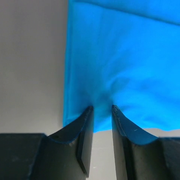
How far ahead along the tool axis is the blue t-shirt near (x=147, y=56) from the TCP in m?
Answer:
0.029 meters.
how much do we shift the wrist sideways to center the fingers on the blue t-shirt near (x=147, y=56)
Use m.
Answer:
0.042 meters right.
